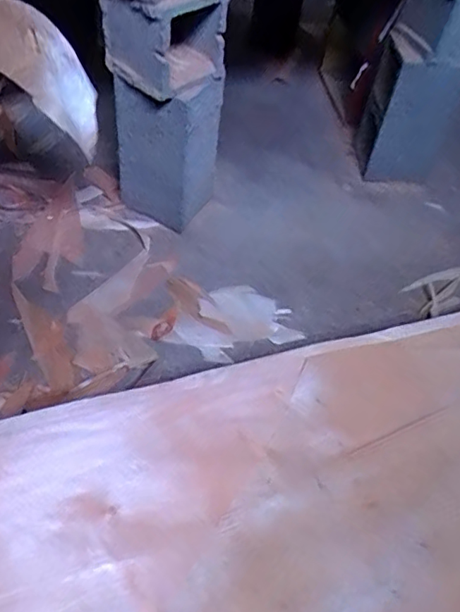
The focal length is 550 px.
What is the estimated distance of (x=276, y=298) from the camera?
1371 mm

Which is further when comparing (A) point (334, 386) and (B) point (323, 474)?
(A) point (334, 386)

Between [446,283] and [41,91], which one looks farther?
[446,283]

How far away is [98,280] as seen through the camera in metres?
1.359

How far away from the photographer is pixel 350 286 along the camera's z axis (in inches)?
57.16

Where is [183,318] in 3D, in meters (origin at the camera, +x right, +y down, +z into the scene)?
(-0.111, 0.031, 1.315)

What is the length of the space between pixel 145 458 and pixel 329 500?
18.7 centimetres

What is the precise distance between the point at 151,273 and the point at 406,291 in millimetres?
668

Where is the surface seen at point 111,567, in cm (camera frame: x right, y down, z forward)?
(-10.3, 22.9, 47.6)

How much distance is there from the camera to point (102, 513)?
50.7 centimetres

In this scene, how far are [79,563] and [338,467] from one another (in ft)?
0.872

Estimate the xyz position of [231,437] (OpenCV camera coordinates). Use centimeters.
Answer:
(0.1, 14.1, 58.6)

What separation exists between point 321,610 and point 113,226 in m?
1.196

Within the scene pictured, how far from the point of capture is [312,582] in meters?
0.487

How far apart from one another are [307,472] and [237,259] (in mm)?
1020

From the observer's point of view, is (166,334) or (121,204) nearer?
(166,334)

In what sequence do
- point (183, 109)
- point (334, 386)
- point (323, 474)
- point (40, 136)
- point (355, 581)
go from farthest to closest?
1. point (40, 136)
2. point (183, 109)
3. point (334, 386)
4. point (323, 474)
5. point (355, 581)

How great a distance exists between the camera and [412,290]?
4.751 feet

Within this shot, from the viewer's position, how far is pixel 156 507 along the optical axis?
1.705 feet

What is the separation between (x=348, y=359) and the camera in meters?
0.697

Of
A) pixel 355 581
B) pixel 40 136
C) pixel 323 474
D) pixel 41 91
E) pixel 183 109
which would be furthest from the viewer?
pixel 40 136

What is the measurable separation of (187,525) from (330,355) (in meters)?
0.282

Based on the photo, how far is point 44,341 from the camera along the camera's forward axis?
1.203m
